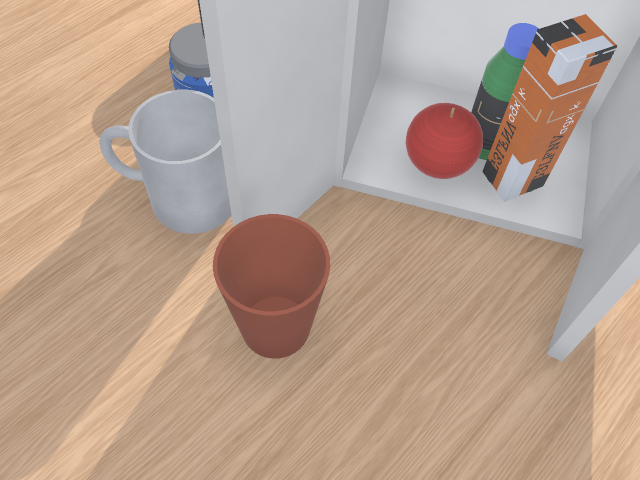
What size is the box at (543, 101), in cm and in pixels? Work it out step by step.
Actual size ~ 17.7 cm
Opposite edges: (496, 191), (588, 17)
Apparent size = sqrt((588 - 496)**2 + (191 - 17)**2) = 197 px
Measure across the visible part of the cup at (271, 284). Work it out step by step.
Actual size ~ 8.0 cm
Opposite edges: (228, 306), (329, 257)
Apparent size = sqrt((329 - 228)**2 + (306 - 257)**2) = 112 px
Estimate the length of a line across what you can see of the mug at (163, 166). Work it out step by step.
Actual size ~ 12.0 cm
Opposite edges: (153, 96), (173, 229)
Apparent size = sqrt((173 - 153)**2 + (229 - 96)**2) = 134 px
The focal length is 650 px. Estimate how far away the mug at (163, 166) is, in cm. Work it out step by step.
Distance = focal length * actual size / apparent size = 650 * 12.0 / 134 = 58.2 cm
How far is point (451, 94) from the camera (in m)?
0.69
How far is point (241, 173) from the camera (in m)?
0.48
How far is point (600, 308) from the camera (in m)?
0.46
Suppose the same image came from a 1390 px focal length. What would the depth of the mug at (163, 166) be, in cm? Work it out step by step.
Distance = focal length * actual size / apparent size = 1390 * 12.0 / 134 = 124.5 cm
